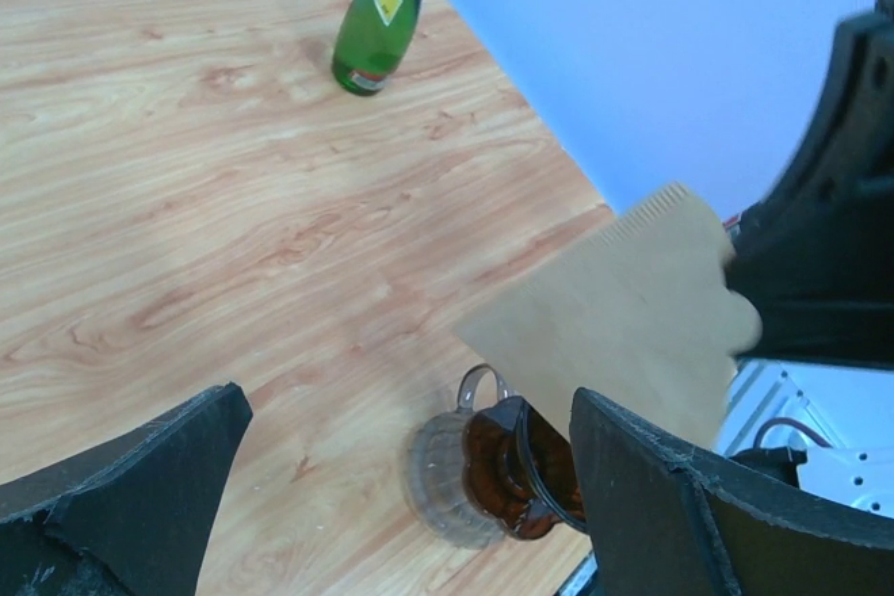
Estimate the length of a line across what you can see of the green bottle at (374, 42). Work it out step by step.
Real size ≈ 6.7 cm
Opposite edges: (339, 32), (404, 52)
Size in pixels = √((404 - 339)² + (52 - 32)²) = 68 px
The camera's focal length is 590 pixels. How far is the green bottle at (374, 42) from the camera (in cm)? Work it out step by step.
Depth = focal length × real size / size in pixels = 590 × 6.7 / 68 = 58.1 cm
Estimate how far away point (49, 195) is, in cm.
44.2
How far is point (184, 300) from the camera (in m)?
0.452
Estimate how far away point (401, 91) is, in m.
0.653
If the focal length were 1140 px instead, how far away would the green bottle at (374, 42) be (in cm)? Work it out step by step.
Depth = focal length × real size / size in pixels = 1140 × 6.7 / 68 = 112.3 cm
